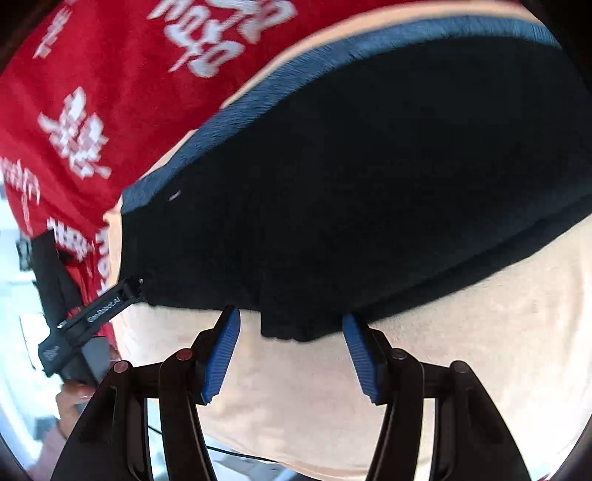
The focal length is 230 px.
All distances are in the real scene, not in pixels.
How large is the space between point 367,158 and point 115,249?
50.9cm

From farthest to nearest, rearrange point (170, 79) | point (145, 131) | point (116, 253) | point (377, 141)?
point (116, 253) > point (145, 131) > point (170, 79) > point (377, 141)

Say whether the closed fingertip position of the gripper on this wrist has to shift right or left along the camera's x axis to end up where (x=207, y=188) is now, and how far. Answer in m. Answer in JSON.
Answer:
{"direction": "left", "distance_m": 0.080}

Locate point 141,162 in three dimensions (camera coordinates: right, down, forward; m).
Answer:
(-0.248, -0.147, 0.300)

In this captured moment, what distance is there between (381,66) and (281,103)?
0.284 ft

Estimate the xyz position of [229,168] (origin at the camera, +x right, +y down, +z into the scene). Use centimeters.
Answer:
(-5.3, -7.3, 18.7)

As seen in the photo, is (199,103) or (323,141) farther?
(199,103)

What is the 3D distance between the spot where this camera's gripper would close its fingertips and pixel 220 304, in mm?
100

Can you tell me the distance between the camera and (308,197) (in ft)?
0.480

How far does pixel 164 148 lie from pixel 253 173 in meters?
0.212

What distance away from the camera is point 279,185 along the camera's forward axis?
0.161 metres

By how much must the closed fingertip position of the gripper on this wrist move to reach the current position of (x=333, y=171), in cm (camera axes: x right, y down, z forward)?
(2.7, -8.7, 0.8)

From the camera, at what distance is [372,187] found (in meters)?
0.125

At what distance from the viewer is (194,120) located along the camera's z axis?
239 millimetres

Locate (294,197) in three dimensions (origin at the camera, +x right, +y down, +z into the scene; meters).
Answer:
(0.003, -0.037, 0.153)

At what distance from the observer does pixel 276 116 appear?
16.1cm

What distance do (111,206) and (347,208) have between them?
0.544 m

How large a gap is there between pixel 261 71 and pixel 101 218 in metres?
0.565

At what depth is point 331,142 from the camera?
0.449ft

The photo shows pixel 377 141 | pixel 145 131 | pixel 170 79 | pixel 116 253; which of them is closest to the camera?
pixel 377 141

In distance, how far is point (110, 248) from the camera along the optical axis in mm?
413

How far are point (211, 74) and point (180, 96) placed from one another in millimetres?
49

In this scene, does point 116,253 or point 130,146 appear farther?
point 116,253

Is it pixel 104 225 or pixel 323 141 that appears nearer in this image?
pixel 323 141

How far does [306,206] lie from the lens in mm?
147

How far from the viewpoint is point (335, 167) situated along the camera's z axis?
0.136 meters
